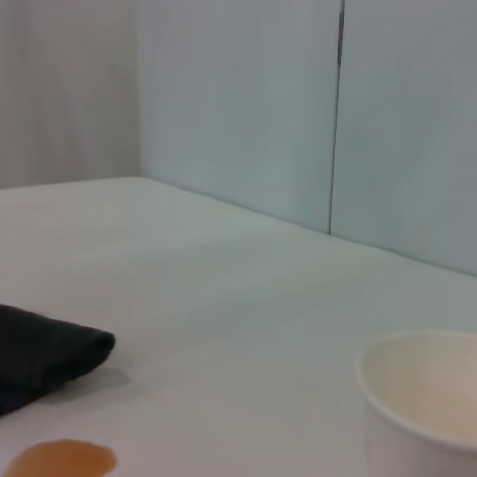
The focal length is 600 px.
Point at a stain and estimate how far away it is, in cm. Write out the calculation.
Position in the image: (62, 460)
Edge pixels: (15, 458), (115, 458)
Size in pixels = 115 - 15 = 100 px
True size ~ 4.4 cm
Distance = focal length * true size / size in pixels = 600 * 4.4 / 100 = 26.4 cm
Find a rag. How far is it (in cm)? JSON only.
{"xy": [37, 359], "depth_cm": 30.6}
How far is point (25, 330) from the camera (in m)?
0.322
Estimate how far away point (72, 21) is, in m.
1.203
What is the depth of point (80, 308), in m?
0.437
